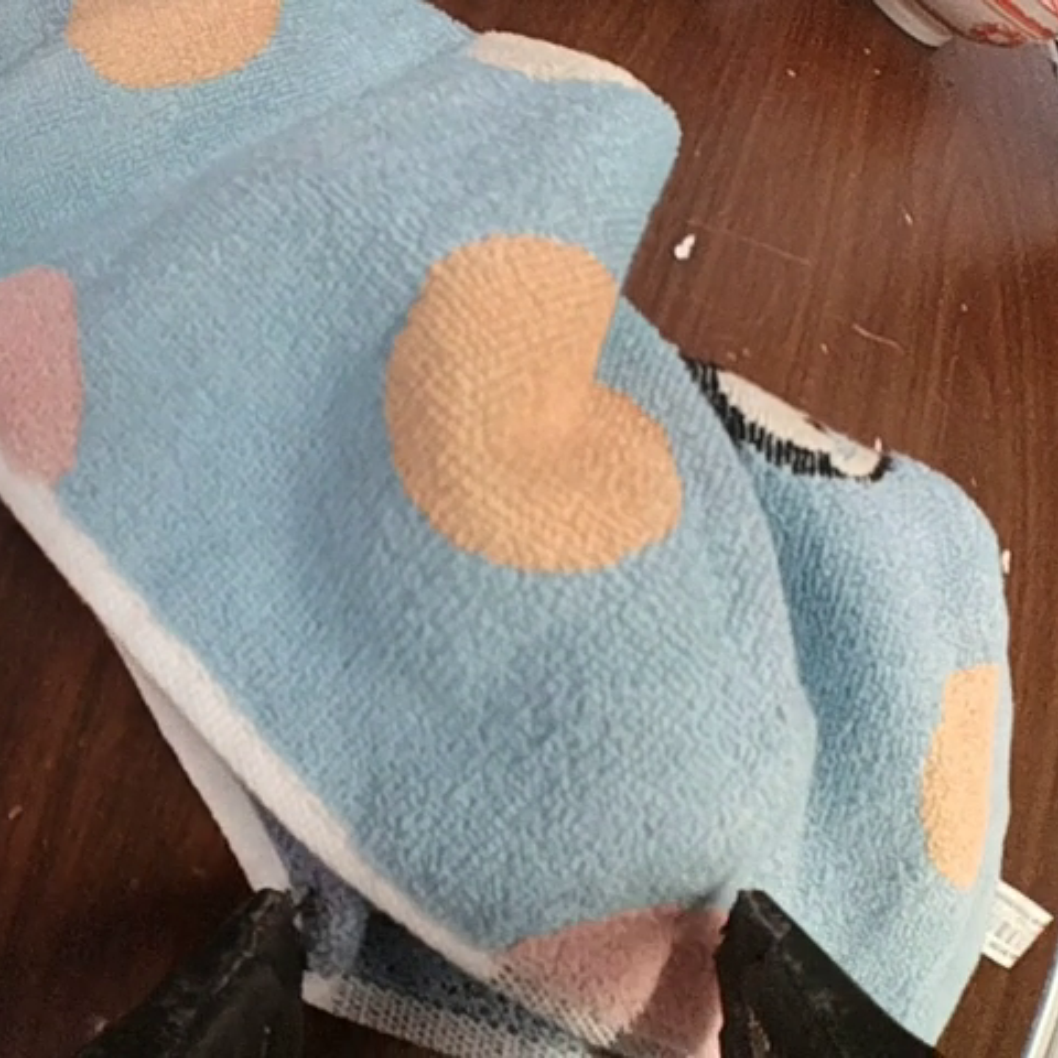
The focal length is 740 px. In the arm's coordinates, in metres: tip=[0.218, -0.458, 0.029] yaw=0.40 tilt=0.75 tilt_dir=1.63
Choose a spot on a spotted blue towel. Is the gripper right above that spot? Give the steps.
Spotted blue towel: pixel (530, 640)
Going straight down, the gripper lands at: (509, 935)
Gap right in the picture ~ -0.003 m
Gap up in the picture ~ 0.039 m
Picture right, in the arm's axes = (cos(yaw), sin(yaw)) = (cos(0.40), sin(0.40)) = (0.921, 0.389)
Picture up, in the arm's axes = (-sin(yaw), cos(yaw)) = (-0.389, 0.921)
Move = gap right * picture right + gap up * picture up = -0.003 * (0.921, 0.389) + 0.039 * (-0.389, 0.921) = (-0.018, 0.035) m
Goal = tip + move = (0.218, -0.458) + (-0.018, 0.035) = (0.200, -0.423) m
Distance to move = sqrt((-0.018)**2 + 0.035**2) = 0.039 m
Lined up (within 0.02 m)? 0.039 >= 0.02, so no
